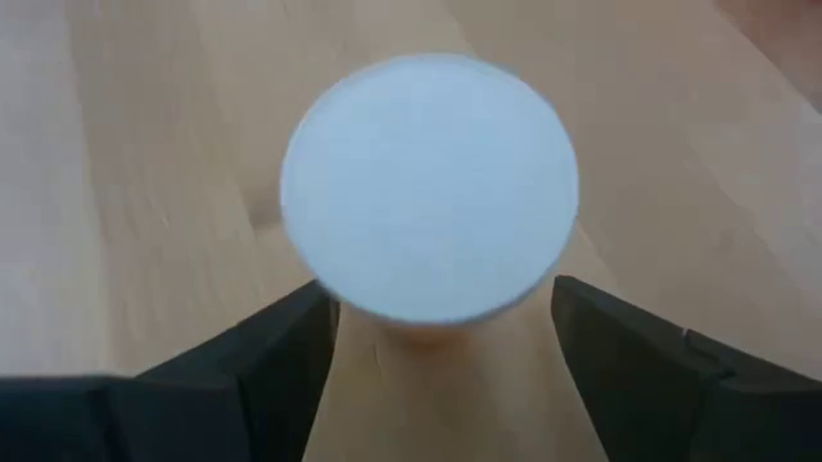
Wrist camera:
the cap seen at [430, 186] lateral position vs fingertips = 0.7 cm left
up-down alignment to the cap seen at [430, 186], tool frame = 3.7 cm up
